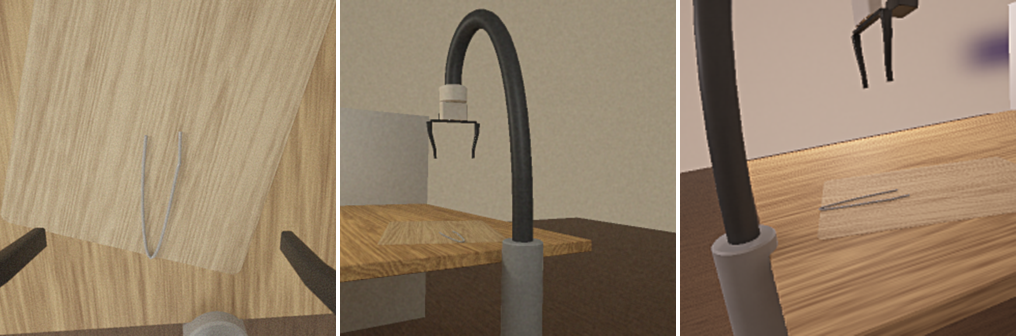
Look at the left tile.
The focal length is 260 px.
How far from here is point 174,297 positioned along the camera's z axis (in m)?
0.35

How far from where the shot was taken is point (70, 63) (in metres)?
0.30

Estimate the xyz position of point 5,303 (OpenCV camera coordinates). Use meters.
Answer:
(-0.213, 0.179, 0.361)

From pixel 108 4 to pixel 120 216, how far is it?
24.1 cm

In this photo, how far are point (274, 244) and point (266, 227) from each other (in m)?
0.03

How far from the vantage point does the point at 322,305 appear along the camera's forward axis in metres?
0.35

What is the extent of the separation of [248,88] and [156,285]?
27.8 centimetres

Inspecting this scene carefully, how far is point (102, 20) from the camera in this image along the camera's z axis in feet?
0.94

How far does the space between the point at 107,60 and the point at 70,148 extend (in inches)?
4.33

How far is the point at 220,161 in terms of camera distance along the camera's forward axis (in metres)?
0.32

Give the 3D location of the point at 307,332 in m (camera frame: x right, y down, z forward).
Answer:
(0.598, 0.707, 1.078)

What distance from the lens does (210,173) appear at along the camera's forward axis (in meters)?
0.32

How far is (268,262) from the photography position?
341mm

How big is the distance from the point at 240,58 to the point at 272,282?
0.29m

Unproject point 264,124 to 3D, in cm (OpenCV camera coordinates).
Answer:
(11.5, -5.2, 30.5)

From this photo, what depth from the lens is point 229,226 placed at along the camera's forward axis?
33.1 centimetres

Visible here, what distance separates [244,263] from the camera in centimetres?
34.2
